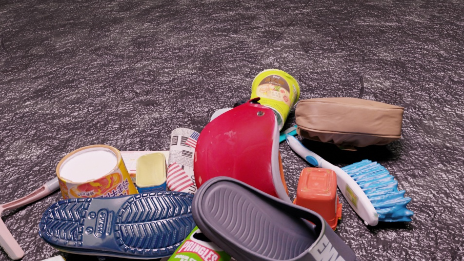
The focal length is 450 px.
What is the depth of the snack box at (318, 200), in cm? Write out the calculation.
Opposite edges: (332, 170), (332, 229)
True size parallel to the image plane ≈ 9.8 cm
Apparent size = 229 − 170 = 59 px
Depth = focal length × true size / apparent size = 450 × 9.8 / 59 = 74.7 cm
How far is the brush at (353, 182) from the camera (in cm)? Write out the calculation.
Opposite edges: (288, 135), (376, 224)
True size parallel to the image plane ≈ 23.2 cm
Apparent size = √((376 − 288)² + (224 − 135)²) = 125 px
Depth = focal length × true size / apparent size = 450 × 23.2 / 125 = 83.5 cm
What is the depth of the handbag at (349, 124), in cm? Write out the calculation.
Opposite edges: (295, 117), (401, 129)
True size parallel to the image plane ≈ 20.9 cm
Apparent size = √((401 − 295)² + (129 − 117)²) = 107 px
Depth = focal length × true size / apparent size = 450 × 20.9 / 107 = 87.9 cm
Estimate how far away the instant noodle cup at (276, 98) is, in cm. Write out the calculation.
Opposite edges: (256, 74), (289, 111)
True size parallel to the image plane ≈ 10.8 cm
Apparent size = √((289 − 256)² + (111 − 74)²) = 50 px
Depth = focal length × true size / apparent size = 450 × 10.8 / 50 = 97.2 cm
